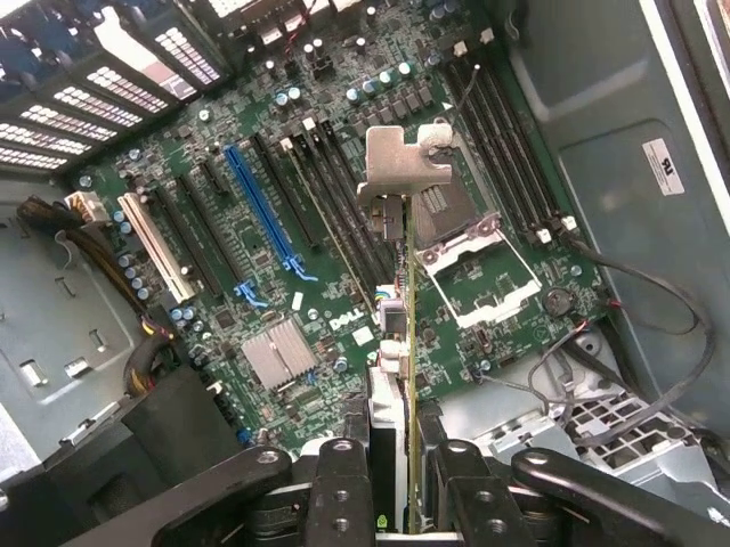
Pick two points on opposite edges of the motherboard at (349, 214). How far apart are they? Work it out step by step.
True size ≈ 29.2 cm
Edges: (256, 56), (454, 392)
Size in pixels = √((454 - 256)² + (392 - 56)²) = 390 px
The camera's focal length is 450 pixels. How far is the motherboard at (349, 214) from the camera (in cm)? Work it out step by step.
Depth = focal length × true size / size in pixels = 450 × 29.2 / 390 = 33.7 cm
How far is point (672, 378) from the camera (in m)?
0.323
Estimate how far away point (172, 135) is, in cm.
32.4
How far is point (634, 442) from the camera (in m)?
0.304
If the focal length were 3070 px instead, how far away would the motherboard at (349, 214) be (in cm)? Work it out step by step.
Depth = focal length × true size / size in pixels = 3070 × 29.2 / 390 = 229.9 cm
